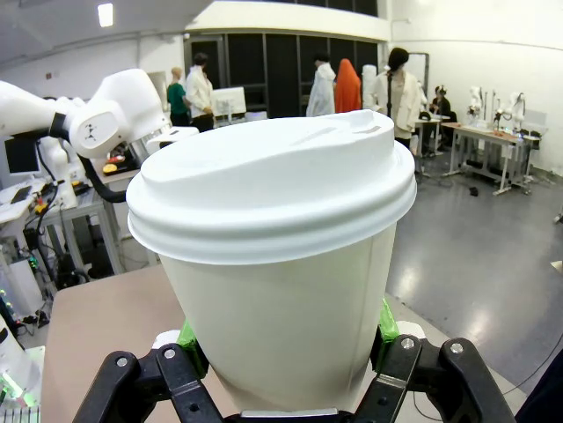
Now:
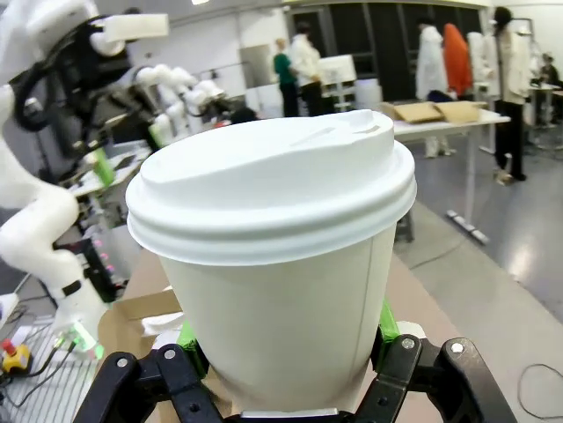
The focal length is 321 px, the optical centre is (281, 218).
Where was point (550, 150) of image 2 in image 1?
[435, 177]
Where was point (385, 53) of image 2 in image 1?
[278, 84]
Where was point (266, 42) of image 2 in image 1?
[163, 70]
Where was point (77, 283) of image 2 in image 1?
[4, 331]
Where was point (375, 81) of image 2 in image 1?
[265, 114]
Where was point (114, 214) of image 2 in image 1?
[11, 249]
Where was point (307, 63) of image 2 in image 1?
[200, 95]
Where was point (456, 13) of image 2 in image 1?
[354, 46]
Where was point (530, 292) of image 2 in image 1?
[415, 311]
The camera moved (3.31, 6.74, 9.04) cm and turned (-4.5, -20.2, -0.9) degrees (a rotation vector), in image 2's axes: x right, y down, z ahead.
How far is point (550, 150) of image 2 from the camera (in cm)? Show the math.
Same point in image 1: (435, 177)
Lens distortion: too large to triangulate
Depth: about 327.5 cm
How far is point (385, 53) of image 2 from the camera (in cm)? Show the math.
Same point in image 1: (278, 84)
Lens distortion: too large to triangulate
Depth: about 600.1 cm
